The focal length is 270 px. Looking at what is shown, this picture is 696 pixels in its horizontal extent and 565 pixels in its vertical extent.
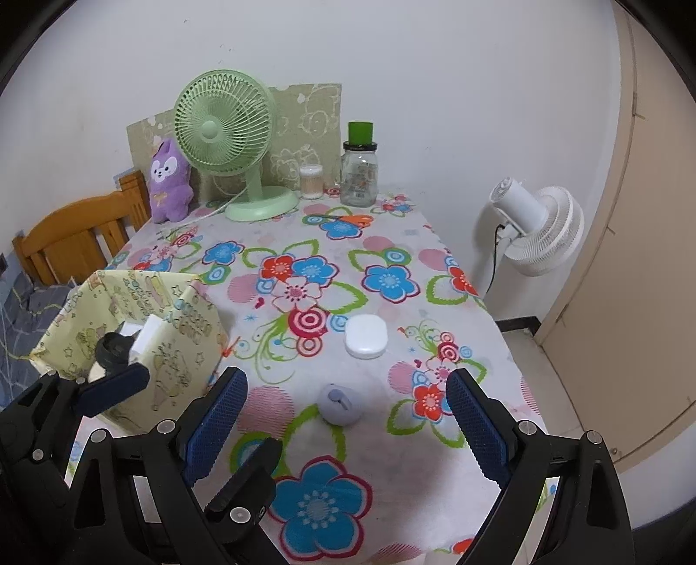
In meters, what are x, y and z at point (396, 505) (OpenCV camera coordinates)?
(0.040, 0.165, 0.164)

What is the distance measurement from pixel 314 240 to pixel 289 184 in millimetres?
292

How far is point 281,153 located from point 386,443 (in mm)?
651

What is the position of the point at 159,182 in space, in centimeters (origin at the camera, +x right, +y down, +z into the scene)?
(-45.0, -27.9, 48.6)

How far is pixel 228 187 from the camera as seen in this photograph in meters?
0.625

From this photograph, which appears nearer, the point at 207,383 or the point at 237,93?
the point at 207,383

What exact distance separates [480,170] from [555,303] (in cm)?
82.8

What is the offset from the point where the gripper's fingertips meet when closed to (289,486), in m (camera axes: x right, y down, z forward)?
(-0.047, 0.117, 0.046)

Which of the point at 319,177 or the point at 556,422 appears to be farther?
the point at 556,422

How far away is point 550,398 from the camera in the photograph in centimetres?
91.8

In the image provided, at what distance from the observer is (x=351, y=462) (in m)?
0.194

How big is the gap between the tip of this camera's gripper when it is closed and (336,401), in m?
0.115

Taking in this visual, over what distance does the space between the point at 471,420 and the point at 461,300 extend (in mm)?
285

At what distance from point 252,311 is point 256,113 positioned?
0.325 m

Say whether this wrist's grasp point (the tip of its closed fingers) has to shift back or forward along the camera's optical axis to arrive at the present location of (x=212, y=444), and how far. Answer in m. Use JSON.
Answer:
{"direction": "back", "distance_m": 0.056}

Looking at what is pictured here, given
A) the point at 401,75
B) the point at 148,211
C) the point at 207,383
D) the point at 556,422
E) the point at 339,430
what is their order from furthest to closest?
the point at 556,422
the point at 148,211
the point at 401,75
the point at 207,383
the point at 339,430

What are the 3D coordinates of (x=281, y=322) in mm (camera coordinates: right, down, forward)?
(-77, 29, 311)

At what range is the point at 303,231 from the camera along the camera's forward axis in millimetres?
476

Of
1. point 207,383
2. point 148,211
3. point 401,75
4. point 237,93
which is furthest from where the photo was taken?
point 148,211

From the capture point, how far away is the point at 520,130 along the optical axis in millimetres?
549

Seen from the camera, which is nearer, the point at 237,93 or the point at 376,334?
the point at 376,334

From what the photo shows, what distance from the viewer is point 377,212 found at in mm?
540

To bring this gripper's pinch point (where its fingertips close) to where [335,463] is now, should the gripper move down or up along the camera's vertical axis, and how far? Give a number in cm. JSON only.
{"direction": "down", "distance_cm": 10.1}

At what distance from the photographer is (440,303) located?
33.9cm

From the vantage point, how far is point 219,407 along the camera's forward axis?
0.083 metres

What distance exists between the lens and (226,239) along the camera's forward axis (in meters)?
0.463

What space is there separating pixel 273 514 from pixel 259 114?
0.523 metres
